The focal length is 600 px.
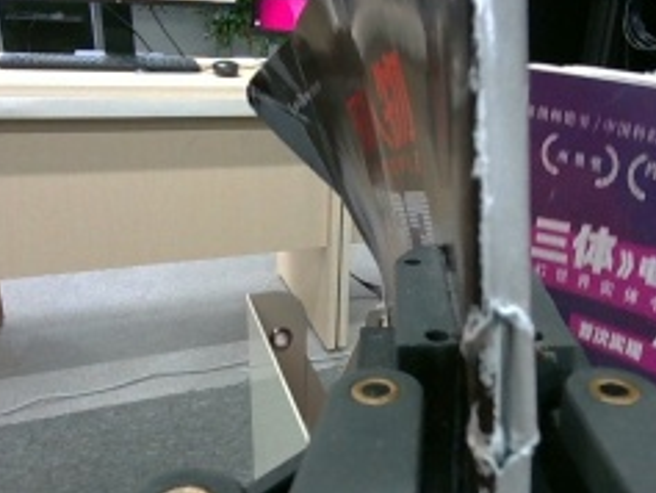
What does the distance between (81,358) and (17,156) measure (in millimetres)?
652

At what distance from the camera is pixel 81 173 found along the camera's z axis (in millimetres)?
1335

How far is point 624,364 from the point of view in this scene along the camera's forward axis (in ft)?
0.649

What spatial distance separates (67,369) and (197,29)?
1046mm

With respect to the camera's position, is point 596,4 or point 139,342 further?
point 139,342

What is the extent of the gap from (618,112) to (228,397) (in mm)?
1487

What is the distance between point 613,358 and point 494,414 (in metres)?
0.159

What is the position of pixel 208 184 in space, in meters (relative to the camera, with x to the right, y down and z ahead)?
(-0.267, -0.143, 1.433)

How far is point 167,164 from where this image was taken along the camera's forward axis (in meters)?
1.384

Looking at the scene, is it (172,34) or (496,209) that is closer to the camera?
(496,209)

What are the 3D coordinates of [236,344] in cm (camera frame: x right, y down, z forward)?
(-25.8, 28.7, 179.8)

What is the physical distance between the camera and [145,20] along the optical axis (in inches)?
69.57

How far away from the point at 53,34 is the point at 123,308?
278.0 cm

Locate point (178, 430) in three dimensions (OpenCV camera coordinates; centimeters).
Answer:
(-34.1, 42.9, 144.8)

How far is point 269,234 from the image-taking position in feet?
5.054

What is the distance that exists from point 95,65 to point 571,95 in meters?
1.520

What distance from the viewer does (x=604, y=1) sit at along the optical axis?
1173mm

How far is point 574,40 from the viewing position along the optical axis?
123.7 centimetres

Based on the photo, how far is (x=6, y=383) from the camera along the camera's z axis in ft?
5.276

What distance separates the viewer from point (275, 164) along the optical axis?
1.468 metres

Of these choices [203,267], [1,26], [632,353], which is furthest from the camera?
[1,26]

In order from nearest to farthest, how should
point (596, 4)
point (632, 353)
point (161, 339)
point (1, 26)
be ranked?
1. point (632, 353)
2. point (596, 4)
3. point (161, 339)
4. point (1, 26)

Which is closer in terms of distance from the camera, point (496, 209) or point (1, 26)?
point (496, 209)
